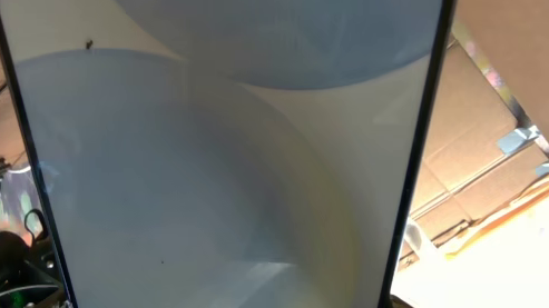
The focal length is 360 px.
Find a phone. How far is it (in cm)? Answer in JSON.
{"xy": [223, 169], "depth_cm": 7.2}
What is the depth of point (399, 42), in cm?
6.0
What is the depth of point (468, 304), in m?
1.01
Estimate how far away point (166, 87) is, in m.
0.07
